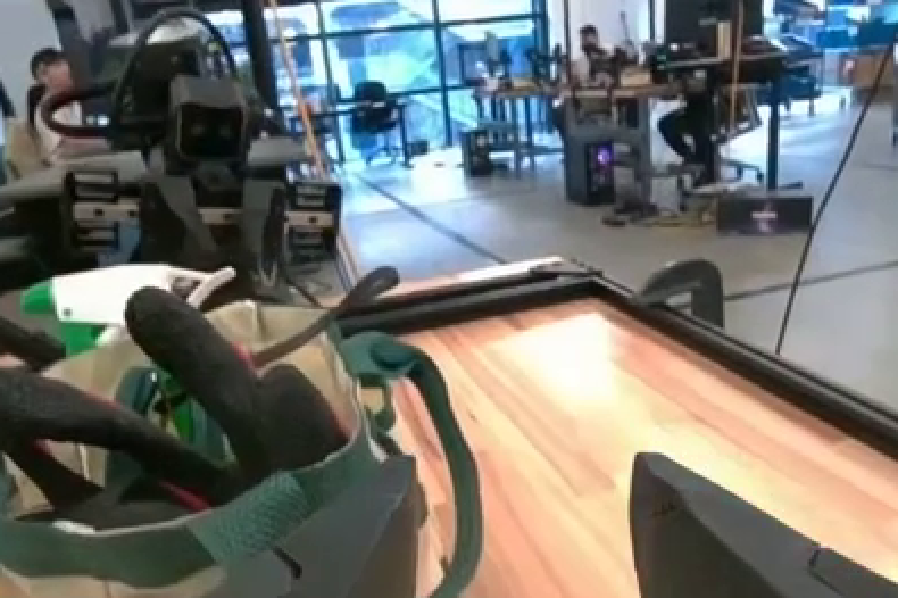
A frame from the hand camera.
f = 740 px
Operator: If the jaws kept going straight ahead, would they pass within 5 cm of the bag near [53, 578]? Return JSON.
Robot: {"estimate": false}
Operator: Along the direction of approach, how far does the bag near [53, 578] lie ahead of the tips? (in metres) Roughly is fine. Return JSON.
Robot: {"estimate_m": 0.05}
